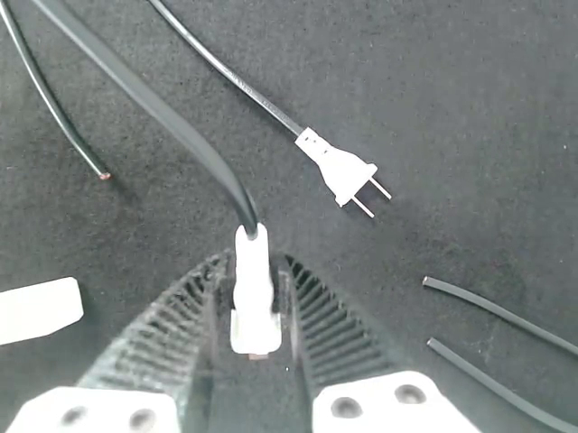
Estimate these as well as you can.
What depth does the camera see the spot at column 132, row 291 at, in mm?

195

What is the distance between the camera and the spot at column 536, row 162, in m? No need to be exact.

0.20

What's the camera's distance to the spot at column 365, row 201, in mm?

199

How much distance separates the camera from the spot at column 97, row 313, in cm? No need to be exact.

19

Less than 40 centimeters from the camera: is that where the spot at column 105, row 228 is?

yes

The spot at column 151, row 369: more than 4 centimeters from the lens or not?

yes

